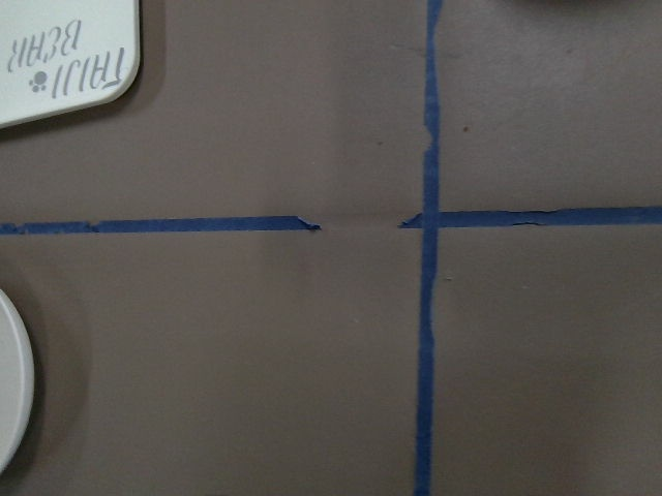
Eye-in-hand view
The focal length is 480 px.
Query: Do you think the point at (99, 233) or the point at (412, 332) is closer to the camera?
A. the point at (412, 332)
B. the point at (99, 233)
Result: A
Query: depth of the point at (173, 288)
A. 36.1 cm
B. 260.1 cm
C. 69.8 cm
D. 134.7 cm
Result: A
Query: Which sits in front relative to the camera, the point at (640, 90) or the point at (57, 239)?
A. the point at (640, 90)
B. the point at (57, 239)
Result: A
Query: I need the actual distance from the point at (57, 239) to the point at (99, 233), not the on-screen one.
A. 6.9 cm
B. 4.2 cm
C. 2.6 cm
Result: B
Query: Estimate depth: the point at (263, 107).
A. 35.5 cm
B. 19.5 cm
Result: A
Query: Camera-to-point at (348, 431) range?
A. 10.8 cm
B. 18.5 cm
C. 31.6 cm
Result: C
